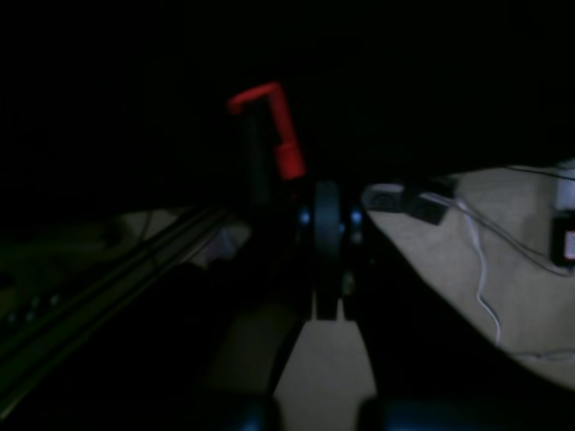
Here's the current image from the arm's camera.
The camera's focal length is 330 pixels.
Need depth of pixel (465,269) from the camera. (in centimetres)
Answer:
96.6 centimetres
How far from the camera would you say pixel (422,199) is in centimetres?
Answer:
87.5 centimetres
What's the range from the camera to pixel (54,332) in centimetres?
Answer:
41.3 centimetres
